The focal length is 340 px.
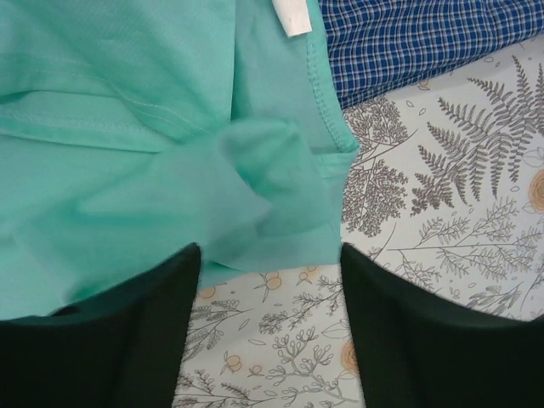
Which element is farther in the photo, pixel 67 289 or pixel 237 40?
pixel 67 289

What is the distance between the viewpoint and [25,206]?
0.627 ft

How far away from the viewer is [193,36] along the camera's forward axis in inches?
6.23

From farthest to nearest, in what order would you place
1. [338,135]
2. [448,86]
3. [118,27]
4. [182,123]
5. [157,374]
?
1. [448,86]
2. [338,135]
3. [182,123]
4. [118,27]
5. [157,374]

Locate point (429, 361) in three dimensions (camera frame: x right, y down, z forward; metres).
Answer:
(0.030, 0.030, 0.064)

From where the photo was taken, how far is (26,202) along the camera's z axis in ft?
0.627

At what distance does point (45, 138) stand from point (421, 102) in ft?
0.808

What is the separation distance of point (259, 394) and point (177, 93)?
224 millimetres

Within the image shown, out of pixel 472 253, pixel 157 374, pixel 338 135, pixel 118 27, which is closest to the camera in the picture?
pixel 157 374

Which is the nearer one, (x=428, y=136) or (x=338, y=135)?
(x=338, y=135)

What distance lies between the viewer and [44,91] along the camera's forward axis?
0.183m

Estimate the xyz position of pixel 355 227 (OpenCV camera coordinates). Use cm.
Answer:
(6.2, 1.5, 24.9)

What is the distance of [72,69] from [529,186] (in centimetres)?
35.2

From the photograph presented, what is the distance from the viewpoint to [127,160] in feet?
0.655

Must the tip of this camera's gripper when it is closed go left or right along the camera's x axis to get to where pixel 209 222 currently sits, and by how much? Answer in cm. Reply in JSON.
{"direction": "left", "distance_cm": 3.6}

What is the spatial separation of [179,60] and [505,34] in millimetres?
198

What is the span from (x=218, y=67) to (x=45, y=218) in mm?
131

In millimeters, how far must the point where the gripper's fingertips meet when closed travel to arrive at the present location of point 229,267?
78

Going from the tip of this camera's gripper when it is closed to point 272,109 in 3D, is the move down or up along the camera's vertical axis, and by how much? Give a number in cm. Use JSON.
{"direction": "up", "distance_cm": 7.5}

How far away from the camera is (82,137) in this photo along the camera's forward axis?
7.55 inches

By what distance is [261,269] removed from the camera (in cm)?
22.8

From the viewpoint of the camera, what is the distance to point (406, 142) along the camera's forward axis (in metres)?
0.246

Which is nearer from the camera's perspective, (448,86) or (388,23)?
(388,23)

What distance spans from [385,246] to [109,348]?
0.226 metres

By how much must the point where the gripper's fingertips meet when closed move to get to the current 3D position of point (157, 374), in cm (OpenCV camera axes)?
(-3.2, 2.9, -5.4)

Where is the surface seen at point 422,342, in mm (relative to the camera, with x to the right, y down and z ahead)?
(30, 27, 67)

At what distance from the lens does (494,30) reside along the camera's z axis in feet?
0.671
